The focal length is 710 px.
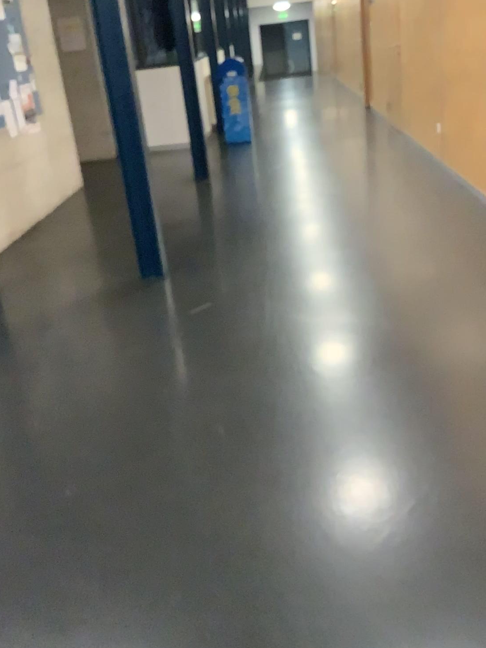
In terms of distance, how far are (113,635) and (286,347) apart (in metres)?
1.70

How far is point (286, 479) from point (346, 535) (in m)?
0.34

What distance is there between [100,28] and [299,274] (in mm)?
1798

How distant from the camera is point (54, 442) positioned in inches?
109

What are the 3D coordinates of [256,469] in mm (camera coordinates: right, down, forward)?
(46, 492, 2437)

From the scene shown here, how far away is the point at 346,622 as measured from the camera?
1786 mm

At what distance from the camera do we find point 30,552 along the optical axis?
85.5 inches

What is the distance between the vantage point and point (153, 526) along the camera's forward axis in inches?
87.4

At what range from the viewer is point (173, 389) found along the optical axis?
120 inches

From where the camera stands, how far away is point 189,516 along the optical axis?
2.24 m

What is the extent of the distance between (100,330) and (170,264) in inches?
41.2

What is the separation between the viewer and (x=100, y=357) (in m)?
3.45

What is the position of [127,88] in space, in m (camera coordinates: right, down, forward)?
(-0.67, -1.37, 4.09)

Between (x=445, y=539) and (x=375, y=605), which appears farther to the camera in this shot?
(x=445, y=539)

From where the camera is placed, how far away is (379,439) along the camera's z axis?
2.52 m

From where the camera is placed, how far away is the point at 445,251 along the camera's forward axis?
4.32m

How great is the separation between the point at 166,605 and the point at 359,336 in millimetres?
1739

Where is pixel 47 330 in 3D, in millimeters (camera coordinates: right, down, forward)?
(-1050, 33, 3861)

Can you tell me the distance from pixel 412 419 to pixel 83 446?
122 centimetres
